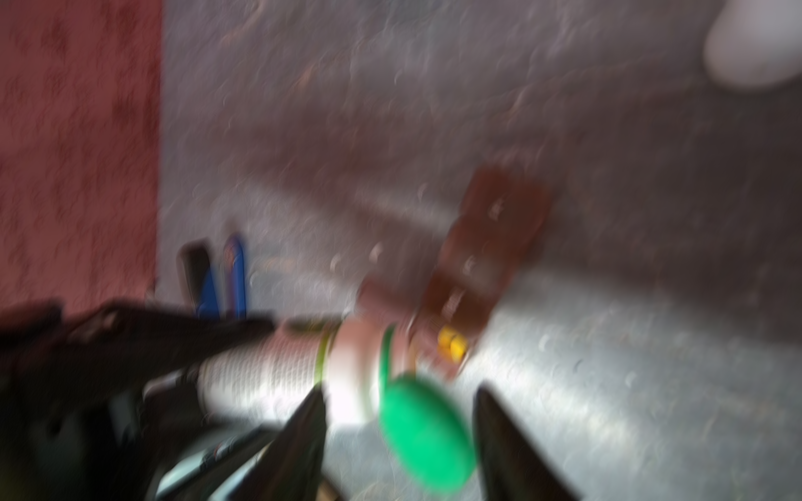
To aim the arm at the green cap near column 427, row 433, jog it 13 mm right and 20 mm down.
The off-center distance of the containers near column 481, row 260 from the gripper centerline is 47 mm right.
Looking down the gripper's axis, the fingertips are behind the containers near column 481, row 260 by 68 mm.
